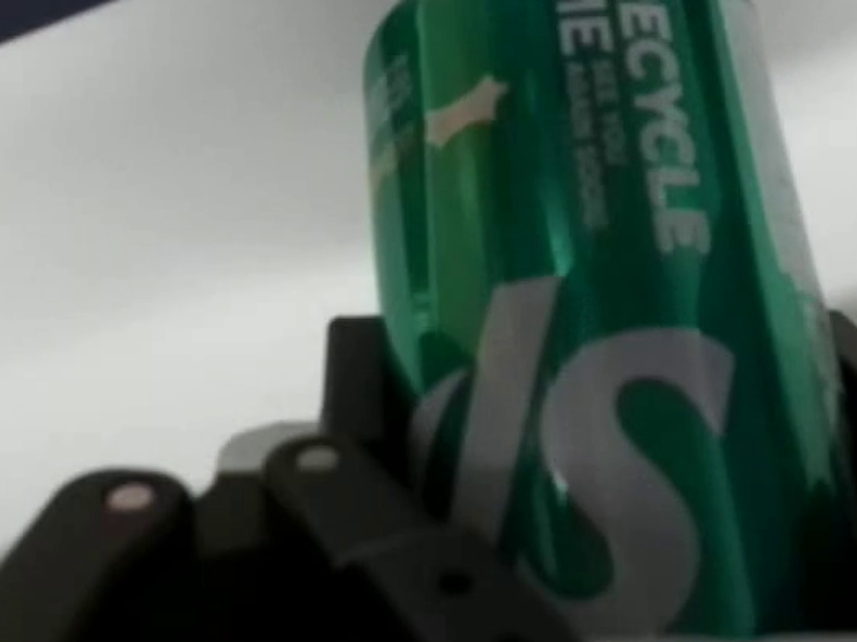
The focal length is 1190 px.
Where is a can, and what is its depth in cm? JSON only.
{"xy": [589, 168], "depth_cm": 13.7}
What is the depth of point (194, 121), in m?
0.237
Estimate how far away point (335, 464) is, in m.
0.122
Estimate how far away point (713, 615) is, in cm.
11.6
